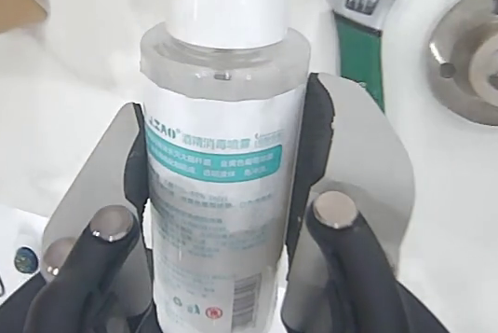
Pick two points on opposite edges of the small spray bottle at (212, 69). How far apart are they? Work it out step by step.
Actual size ≈ 3.7 cm
Endpoints: (141, 69), (308, 69)
Apparent size = 308 − 141 = 167 px
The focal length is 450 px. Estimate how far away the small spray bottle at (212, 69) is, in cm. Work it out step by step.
Distance from the camera = focal length × actual size / apparent size = 450 × 3.7 / 167 = 10.0 cm
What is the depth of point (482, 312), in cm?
21.6
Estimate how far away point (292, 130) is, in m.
0.104
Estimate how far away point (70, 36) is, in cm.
24.7
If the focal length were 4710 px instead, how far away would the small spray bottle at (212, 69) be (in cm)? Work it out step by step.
Distance from the camera = focal length × actual size / apparent size = 4710 × 3.7 / 167 = 104.4 cm
